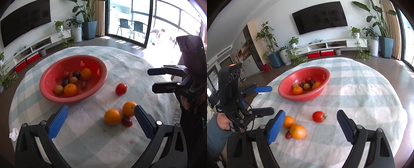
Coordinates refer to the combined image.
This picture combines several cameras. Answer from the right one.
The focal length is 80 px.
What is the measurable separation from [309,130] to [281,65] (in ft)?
8.78

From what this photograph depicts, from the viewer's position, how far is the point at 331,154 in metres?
0.12

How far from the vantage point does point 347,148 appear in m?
0.12

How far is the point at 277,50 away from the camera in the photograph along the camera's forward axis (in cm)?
213.8

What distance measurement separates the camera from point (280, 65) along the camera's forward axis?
96.39 inches

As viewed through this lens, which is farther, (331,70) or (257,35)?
(257,35)

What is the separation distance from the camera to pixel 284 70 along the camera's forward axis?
2045mm

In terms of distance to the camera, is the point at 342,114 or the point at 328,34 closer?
the point at 342,114

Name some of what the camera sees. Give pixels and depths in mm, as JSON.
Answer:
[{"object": "red basket", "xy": [324, 75], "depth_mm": 299}, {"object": "tomato", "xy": [318, 116], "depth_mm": 186}]

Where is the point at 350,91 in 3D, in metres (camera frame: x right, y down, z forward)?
(0.133, 0.006, 0.246)

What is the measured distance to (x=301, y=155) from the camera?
13.7cm

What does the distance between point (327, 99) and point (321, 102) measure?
25 millimetres

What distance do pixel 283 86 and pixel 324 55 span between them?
196.2 cm

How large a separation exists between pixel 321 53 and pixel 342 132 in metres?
2.11

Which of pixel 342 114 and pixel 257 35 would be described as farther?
pixel 257 35

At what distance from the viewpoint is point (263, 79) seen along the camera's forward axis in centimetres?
215.7

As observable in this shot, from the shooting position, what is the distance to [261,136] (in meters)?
0.06

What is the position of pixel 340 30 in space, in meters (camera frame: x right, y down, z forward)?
(0.757, -1.549, 1.532)
